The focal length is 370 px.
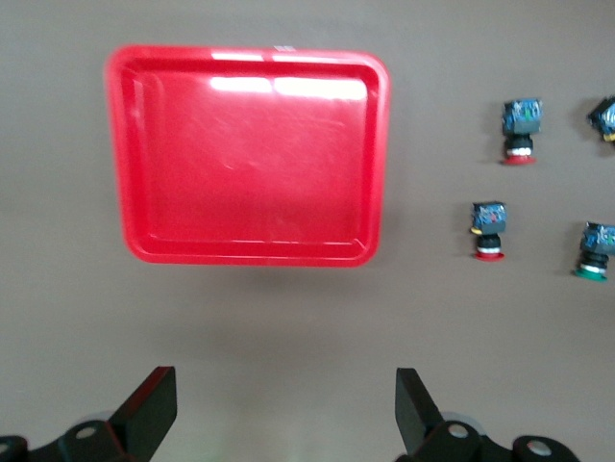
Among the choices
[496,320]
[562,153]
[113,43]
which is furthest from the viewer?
[496,320]

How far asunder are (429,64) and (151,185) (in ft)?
1.266

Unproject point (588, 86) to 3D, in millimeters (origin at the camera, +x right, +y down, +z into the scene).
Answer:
(355, -190, 471)

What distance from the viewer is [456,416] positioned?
1.955 ft

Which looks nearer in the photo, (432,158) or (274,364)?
(432,158)

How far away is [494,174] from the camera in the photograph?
0.497 m

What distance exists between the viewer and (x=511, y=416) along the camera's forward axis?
1.965 feet

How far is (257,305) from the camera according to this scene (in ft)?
1.764

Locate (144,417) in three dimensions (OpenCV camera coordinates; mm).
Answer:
(-55, 60, 122)

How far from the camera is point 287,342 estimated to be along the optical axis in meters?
0.555

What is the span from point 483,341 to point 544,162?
0.272 metres

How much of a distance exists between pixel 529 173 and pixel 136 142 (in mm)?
517

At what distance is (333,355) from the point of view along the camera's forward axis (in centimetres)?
56.2

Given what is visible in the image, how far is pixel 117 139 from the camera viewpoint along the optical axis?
1.462ft

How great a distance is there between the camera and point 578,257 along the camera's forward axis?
532 millimetres

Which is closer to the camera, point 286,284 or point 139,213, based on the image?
point 139,213

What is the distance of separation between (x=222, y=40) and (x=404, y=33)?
22.0 centimetres

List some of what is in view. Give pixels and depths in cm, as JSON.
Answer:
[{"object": "red tray", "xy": [251, 155], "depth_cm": 48.1}]
